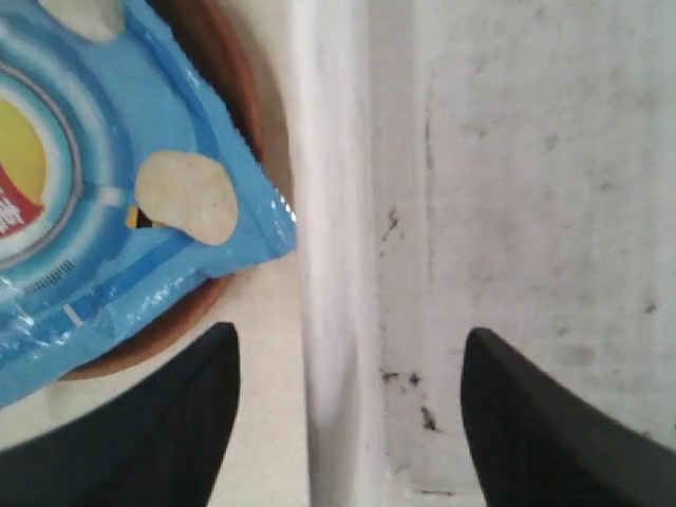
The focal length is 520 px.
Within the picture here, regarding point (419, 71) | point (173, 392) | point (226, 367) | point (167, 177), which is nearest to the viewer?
point (173, 392)

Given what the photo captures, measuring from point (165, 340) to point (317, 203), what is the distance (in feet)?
0.216

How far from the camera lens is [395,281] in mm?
176

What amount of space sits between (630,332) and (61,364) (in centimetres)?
17.1

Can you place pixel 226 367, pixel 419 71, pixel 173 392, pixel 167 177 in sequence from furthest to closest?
pixel 419 71 > pixel 167 177 > pixel 226 367 > pixel 173 392

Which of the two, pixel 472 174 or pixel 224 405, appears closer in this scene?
pixel 224 405

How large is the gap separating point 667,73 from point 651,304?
71 millimetres

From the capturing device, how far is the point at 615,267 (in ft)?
0.548

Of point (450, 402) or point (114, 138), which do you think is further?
point (450, 402)

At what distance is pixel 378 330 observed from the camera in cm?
17.9

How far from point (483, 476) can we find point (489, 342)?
1.05 inches

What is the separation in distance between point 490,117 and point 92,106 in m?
0.115

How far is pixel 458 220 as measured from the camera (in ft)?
0.560

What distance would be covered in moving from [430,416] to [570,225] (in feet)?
0.262

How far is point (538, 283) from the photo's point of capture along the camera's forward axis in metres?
0.171

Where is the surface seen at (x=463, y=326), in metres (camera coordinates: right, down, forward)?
(0.043, 0.032, 0.176)

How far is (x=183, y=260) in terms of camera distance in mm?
139

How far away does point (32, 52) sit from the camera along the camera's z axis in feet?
0.430

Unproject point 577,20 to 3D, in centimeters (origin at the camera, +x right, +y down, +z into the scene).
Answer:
(7.1, -6.3, 15.6)

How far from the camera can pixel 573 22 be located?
0.156 m

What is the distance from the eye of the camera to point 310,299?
0.175 metres

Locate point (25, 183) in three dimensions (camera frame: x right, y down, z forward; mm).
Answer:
(-81, -13, 136)
